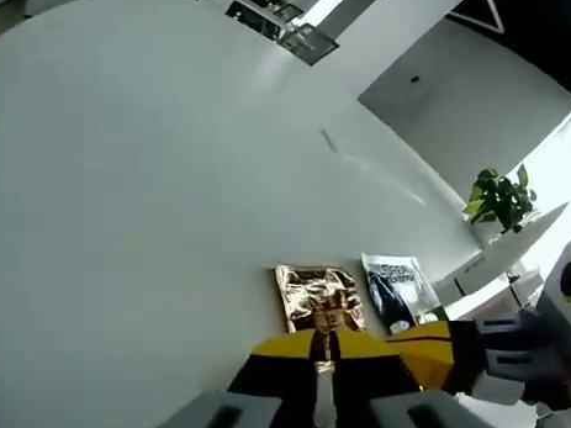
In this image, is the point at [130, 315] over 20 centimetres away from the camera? Nope
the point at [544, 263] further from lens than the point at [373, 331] Yep
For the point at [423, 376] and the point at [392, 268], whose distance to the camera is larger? The point at [392, 268]
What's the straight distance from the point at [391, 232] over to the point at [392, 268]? 7.1 centimetres
